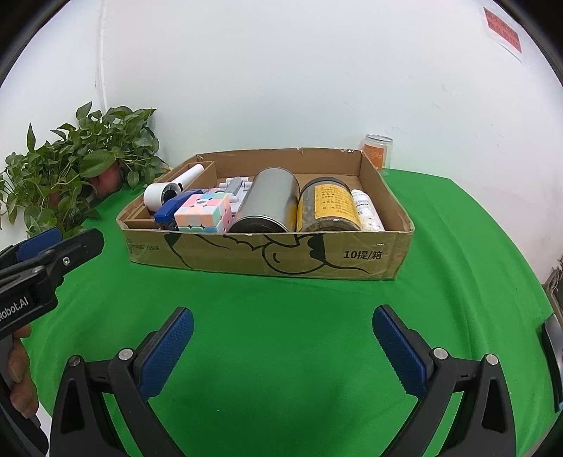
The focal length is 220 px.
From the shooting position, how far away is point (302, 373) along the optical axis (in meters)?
0.200

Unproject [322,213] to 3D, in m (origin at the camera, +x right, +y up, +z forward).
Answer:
(0.049, 0.036, 0.262)

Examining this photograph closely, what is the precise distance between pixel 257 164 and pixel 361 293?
452 mm

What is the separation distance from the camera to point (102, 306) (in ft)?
0.832

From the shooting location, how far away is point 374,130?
577 millimetres

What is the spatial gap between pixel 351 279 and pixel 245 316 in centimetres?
15.1

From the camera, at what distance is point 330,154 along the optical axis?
1.759 feet

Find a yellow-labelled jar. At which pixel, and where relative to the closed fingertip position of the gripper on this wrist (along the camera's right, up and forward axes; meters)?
(329,206), offset (0.060, 0.084, 0.142)

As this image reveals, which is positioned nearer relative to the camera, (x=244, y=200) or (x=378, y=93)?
(x=244, y=200)

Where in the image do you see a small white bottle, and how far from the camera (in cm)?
(366, 209), 30.1 cm

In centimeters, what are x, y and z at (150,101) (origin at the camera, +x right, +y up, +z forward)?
(-51.1, 55.1, 59.6)

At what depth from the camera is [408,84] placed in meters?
0.447

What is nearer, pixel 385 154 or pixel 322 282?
pixel 322 282

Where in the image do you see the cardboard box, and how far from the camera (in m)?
(267, 255), 0.279 m

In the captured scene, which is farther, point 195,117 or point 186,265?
point 195,117

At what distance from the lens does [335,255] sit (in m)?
0.266

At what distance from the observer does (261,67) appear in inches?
19.92

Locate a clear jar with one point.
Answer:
[378,151]

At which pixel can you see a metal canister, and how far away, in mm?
(269, 200), 301 mm

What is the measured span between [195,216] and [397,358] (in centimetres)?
27.0

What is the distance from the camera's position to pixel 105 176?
59.6 cm

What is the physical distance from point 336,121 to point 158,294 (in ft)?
2.141
